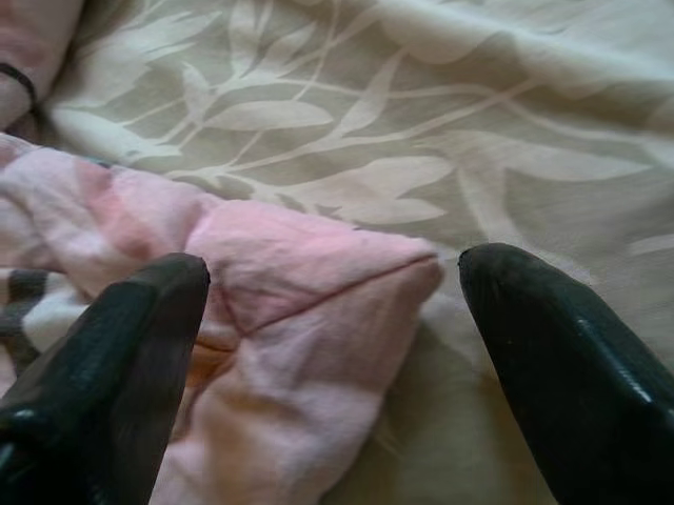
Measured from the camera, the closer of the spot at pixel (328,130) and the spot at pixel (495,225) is the spot at pixel (495,225).
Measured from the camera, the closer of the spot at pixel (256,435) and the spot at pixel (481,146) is the spot at pixel (256,435).
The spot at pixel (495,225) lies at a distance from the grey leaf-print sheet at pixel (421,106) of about 45 millimetres.
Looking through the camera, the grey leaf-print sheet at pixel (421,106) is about 134 millimetres away.
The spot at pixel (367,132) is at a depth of 138 millimetres.
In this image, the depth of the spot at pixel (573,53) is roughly 121 millimetres.
